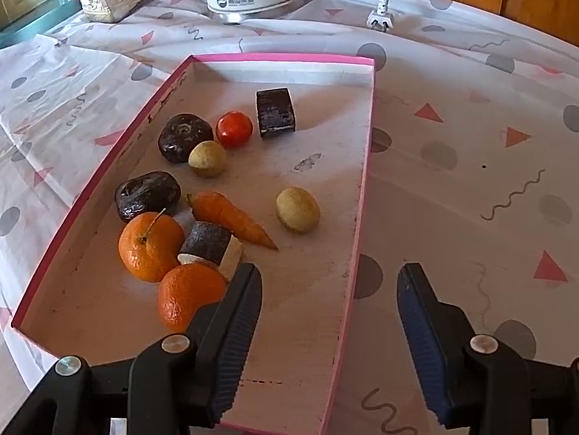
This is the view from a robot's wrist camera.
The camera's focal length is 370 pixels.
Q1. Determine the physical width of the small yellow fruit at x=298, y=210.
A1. Around 2.6 cm, I'd say.

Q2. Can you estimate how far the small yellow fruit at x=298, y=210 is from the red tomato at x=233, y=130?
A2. Estimated: 9.3 cm.

